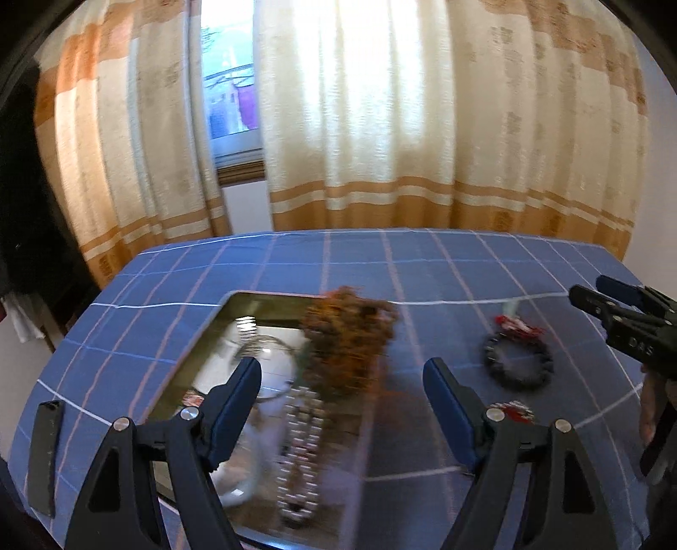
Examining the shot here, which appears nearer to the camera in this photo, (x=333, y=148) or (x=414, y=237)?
(x=414, y=237)

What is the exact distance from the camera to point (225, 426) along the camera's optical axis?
2.77 inches

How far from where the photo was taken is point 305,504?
0.119m

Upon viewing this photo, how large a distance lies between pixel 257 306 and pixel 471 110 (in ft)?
2.564

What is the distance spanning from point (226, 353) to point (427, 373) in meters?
0.191

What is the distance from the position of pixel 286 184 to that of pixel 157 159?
40.1cm

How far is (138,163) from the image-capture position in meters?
0.541

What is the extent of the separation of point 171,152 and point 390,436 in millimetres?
789

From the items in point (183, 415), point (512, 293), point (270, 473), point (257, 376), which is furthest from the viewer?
point (512, 293)

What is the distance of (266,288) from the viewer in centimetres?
31.5

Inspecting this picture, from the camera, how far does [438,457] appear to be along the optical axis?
0.474 ft

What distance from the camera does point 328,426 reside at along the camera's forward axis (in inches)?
6.75

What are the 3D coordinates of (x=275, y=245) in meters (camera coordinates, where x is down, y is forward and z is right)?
(-0.075, 0.404, -0.104)

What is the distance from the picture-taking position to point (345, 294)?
192 millimetres

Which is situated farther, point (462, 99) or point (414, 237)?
point (462, 99)

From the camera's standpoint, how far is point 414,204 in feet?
2.515

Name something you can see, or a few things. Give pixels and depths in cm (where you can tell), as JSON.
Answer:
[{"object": "silvery linked band", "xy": [301, 449]}, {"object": "dark beaded bracelet", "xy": [518, 364]}, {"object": "worktop", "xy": [444, 271], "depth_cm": 33.1}, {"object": "shallow metal box", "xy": [199, 351], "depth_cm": 19.3}, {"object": "thin clear ring", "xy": [265, 360]}, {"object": "red-and-white tassel", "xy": [518, 325], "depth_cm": 21.8}]

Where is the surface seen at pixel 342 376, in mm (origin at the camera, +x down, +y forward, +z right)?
(56, 164, 1)
